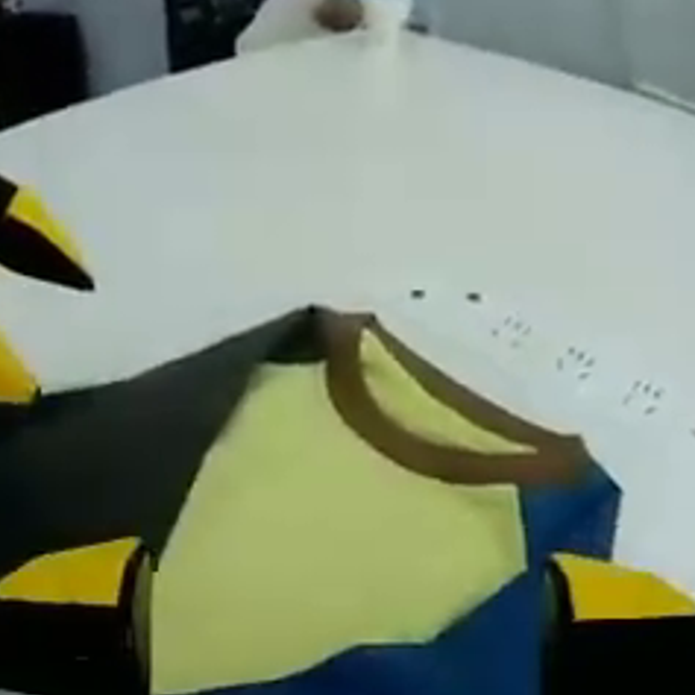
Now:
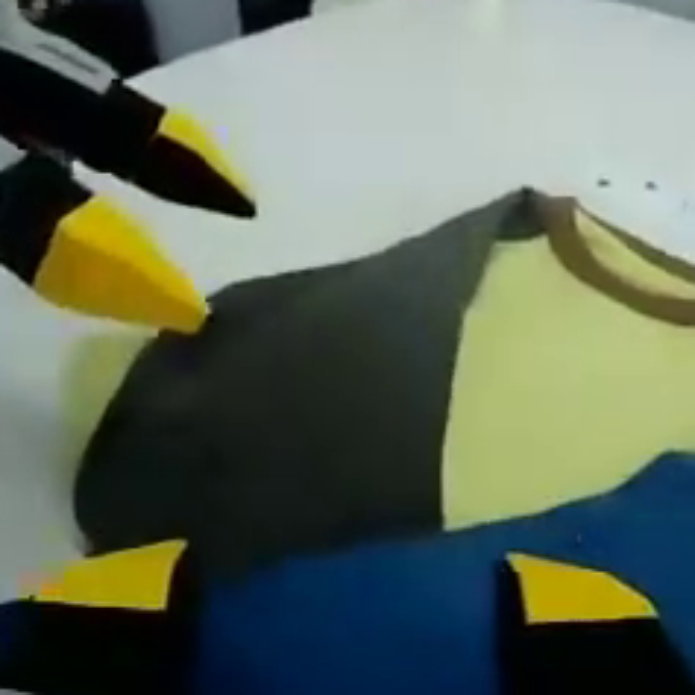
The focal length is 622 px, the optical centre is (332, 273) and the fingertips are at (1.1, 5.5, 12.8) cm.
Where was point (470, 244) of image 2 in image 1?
[231, 371]
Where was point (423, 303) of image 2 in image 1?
[166, 436]
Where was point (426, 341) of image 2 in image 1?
[160, 479]
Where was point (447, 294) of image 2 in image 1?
[193, 427]
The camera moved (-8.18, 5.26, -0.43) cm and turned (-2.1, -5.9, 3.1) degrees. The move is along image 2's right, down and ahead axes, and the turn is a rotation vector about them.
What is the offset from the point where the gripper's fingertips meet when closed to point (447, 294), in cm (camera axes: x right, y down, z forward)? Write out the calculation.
In image 1: (193, 427)
Lens distortion: small
With the camera's turn undone = (193, 427) rotated by (2.1, 5.9, -3.1) degrees = (267, 406)
Disparity in x = 267 − 447 = -180 px
Pixels from centre = 267 − 332 = -65 px
Depth = (focal length × move right − pixels from centre × move ahead) ÷ disparity = (622 × (-8.18) − (-65) × (-0.43)) ÷ (-180) = (-5087.96 − 27.95) ÷ (-180) = -5115.91 ÷ (-180) = 28.4 cm
Right of the camera = (x − centre x) × depth ÷ focal length = (447 − 332) × 28.4 ÷ 622 = 5.3 cm
Down from the camera = (y − centre y) × depth ÷ focal length = (294 − 273) × 28.4 ÷ 622 = 1.0 cm
From the fingertips = (right, down, depth) − fingertips = (5.3, 1.0, 28.4) − (1.1, 5.5, 12.8) = (4.2, -4.5, 15.6) cm
Would closing now pinch that exact spot? no
